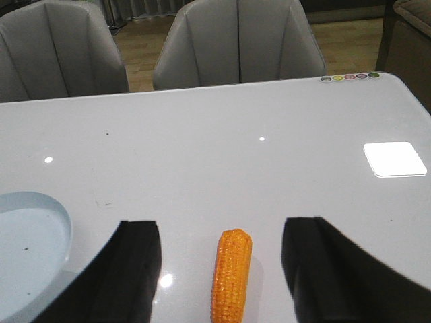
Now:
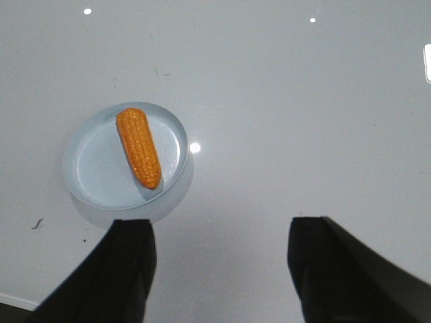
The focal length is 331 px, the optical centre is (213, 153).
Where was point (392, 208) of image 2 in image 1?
hidden
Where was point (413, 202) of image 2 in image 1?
hidden
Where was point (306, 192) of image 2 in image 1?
[265, 308]
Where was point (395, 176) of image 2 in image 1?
hidden
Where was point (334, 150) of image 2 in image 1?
hidden
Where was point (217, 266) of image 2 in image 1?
out of view
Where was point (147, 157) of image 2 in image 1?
hidden
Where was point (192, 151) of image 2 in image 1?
hidden
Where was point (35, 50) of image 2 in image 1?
out of view
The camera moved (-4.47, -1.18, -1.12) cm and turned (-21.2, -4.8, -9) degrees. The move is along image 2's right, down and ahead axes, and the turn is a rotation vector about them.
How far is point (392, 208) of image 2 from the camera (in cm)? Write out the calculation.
Same point in image 1: hidden, so can't triangulate
Estimated depth ≈ 43.6 cm
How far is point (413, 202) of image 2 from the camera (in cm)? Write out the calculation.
Same point in image 1: hidden, so can't triangulate
Estimated depth ≈ 43.8 cm
